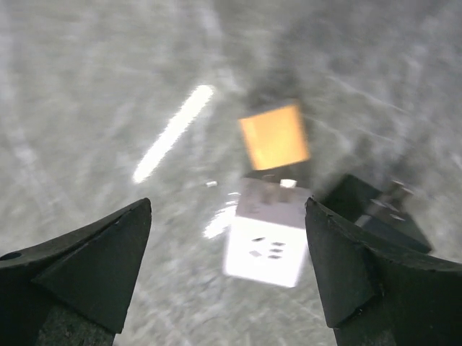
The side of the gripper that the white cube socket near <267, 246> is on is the right.
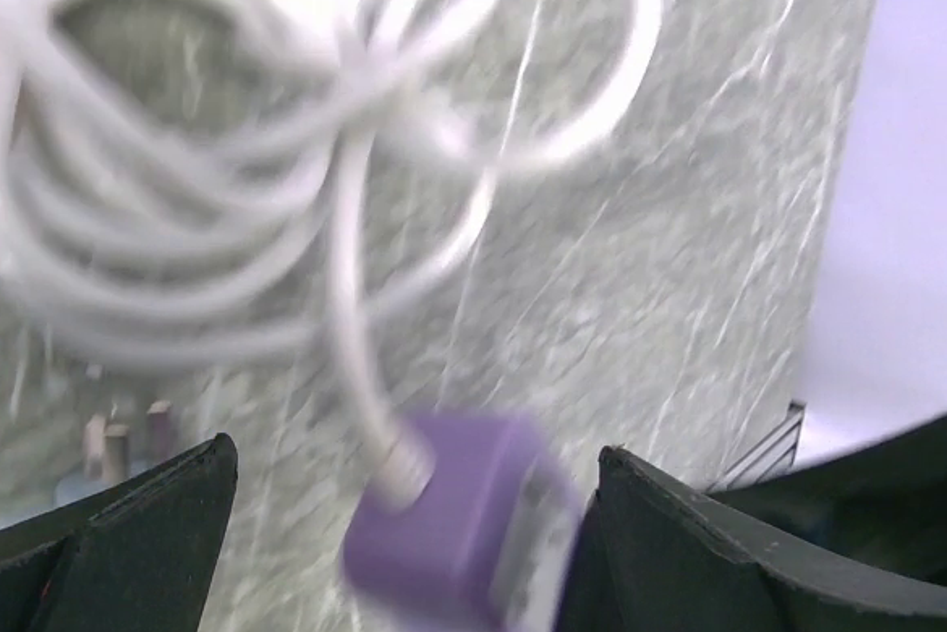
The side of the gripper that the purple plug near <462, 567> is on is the right.
